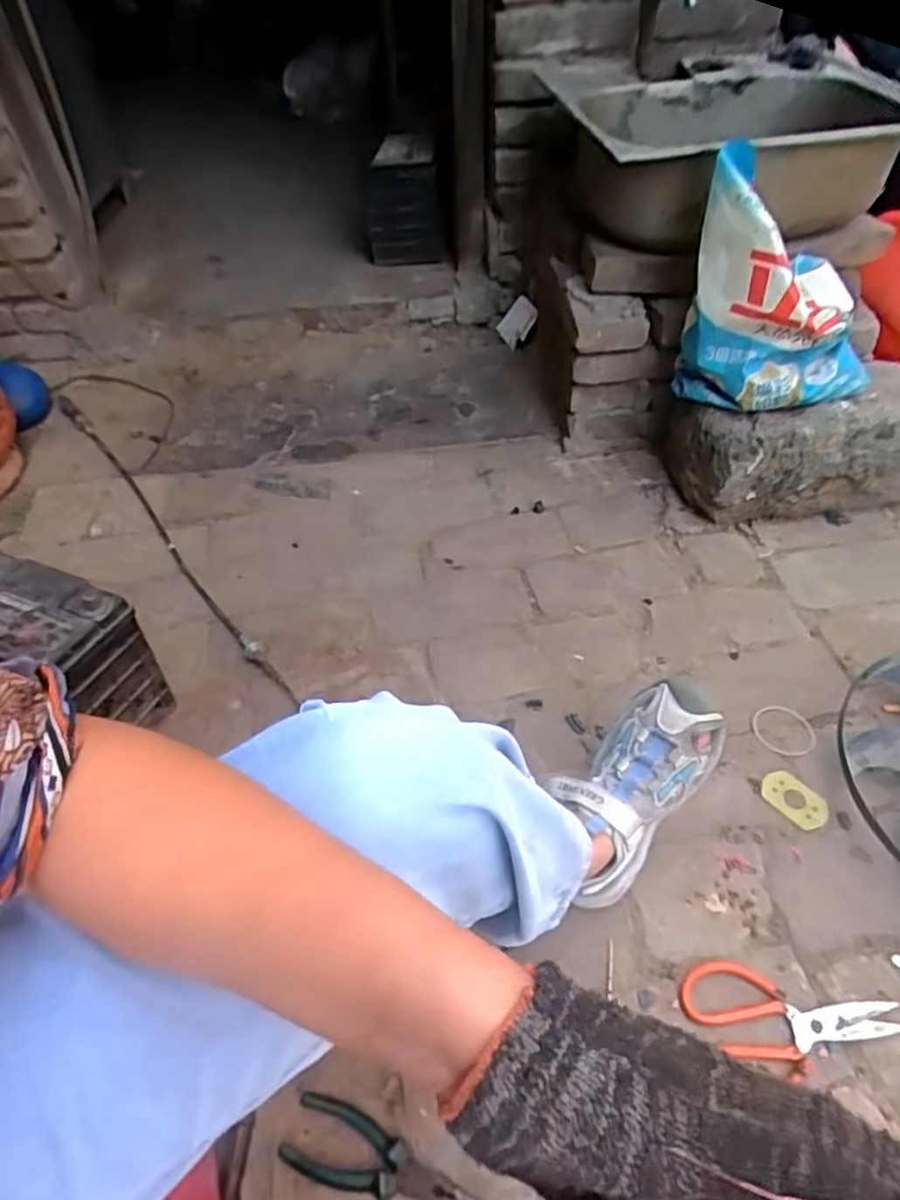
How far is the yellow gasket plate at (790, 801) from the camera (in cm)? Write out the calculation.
Opposite edges: (762, 777), (825, 825)
True span ≈ 9.1 cm
Span in pixels = √((825 - 762)² + (825 - 777)²) = 79 px
Focal length ≈ 690 px
Distance = focal length × true span / span in pixels = 690 × 9.1 / 79 = 79.5 cm
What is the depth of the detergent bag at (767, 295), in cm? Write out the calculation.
Opposite edges: (745, 142), (745, 414)
True span ≈ 36.9 cm
Span in pixels = 414 - 142 = 272 px
Distance = focal length × true span / span in pixels = 690 × 36.9 / 272 = 93.6 cm
